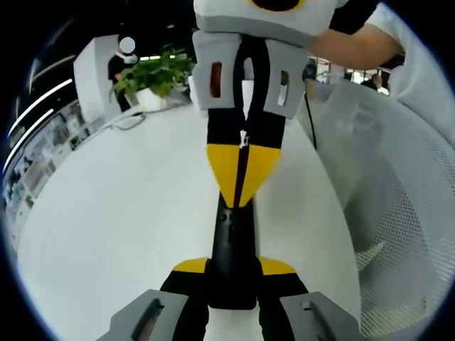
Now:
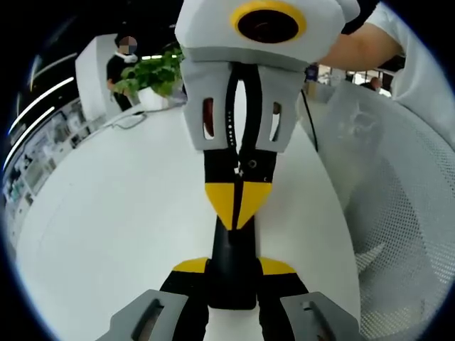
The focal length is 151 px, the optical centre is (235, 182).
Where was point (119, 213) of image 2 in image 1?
[119, 215]
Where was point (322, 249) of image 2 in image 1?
[322, 249]
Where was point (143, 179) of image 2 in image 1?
[143, 180]
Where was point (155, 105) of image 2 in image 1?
[153, 106]
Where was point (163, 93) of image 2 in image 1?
[162, 94]
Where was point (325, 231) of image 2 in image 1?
[325, 230]
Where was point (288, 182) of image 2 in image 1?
[287, 181]
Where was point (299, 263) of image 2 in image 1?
[299, 264]
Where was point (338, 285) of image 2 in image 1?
[338, 285]
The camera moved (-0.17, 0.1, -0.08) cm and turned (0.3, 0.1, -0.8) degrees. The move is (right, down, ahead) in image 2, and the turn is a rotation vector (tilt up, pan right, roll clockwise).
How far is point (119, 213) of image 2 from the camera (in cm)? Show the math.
Same point in image 1: (119, 215)
Lens distortion: too large to triangulate
Depth: about 16.3 cm
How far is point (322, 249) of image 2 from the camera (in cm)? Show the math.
Same point in image 1: (322, 249)
Lens distortion: too large to triangulate
Depth: about 12.1 cm
